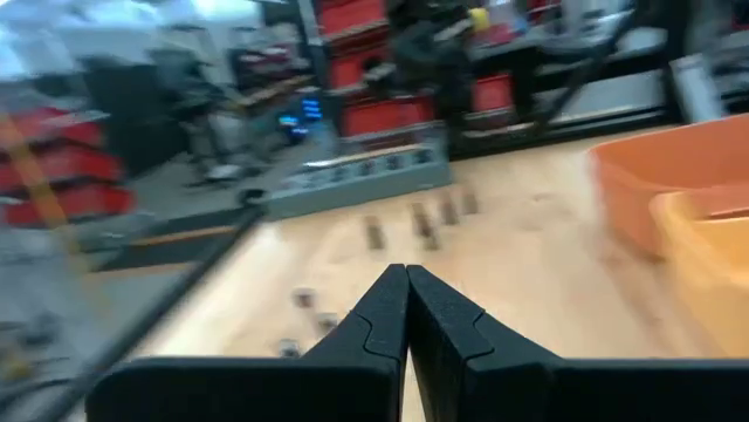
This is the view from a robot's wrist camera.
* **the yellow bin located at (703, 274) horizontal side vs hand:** Right
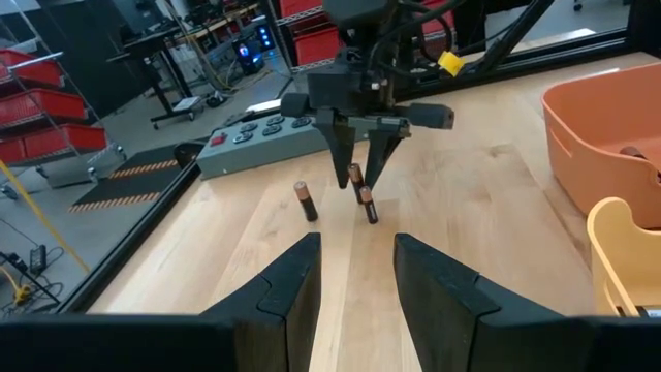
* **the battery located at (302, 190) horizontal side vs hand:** Left
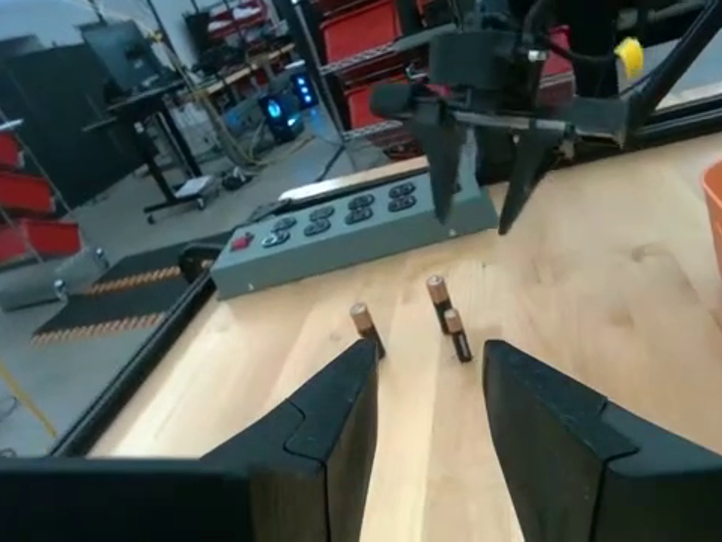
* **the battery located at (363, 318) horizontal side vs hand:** Left
